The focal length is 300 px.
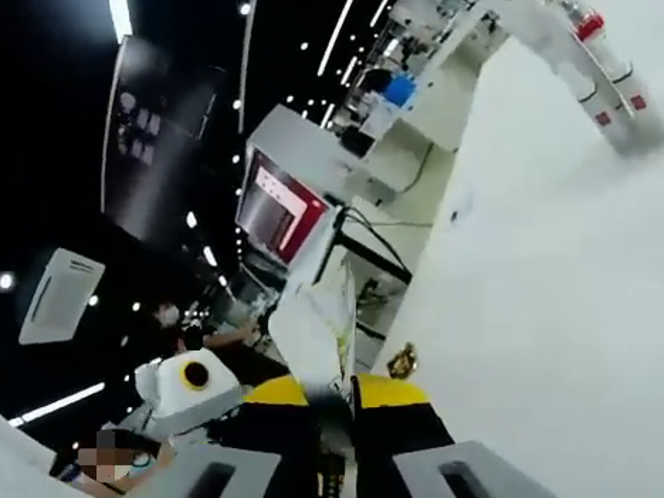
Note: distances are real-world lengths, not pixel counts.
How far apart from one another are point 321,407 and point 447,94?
112.34 inches

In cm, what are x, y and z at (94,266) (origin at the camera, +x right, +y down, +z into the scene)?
(-220.9, 17.2, 214.3)

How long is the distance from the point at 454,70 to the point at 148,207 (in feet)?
8.795

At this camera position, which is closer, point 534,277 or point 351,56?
point 534,277

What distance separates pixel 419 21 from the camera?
415.6cm

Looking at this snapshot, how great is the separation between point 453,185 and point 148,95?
748 mm

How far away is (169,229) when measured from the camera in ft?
2.588

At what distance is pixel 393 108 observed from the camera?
9.760ft

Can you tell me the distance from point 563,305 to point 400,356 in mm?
278

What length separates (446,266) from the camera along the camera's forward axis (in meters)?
0.473

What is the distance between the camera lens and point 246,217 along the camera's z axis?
86.5 centimetres

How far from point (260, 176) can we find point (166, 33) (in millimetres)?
2305

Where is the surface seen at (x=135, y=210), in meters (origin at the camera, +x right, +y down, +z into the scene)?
(-0.599, -0.113, 0.768)

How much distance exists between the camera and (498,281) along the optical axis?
0.327 meters

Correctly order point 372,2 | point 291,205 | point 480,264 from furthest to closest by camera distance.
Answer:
point 372,2 > point 291,205 > point 480,264

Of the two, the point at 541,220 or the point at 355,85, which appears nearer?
the point at 541,220

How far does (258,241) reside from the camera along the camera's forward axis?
919 mm

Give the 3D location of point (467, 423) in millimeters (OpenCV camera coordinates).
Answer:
(135, 176, 242)

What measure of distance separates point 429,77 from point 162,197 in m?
2.628

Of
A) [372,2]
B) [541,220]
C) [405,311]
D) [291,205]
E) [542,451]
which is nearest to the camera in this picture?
[542,451]

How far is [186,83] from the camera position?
52.7 centimetres

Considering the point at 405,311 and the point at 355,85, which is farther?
the point at 355,85

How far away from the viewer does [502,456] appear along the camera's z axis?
0.177m
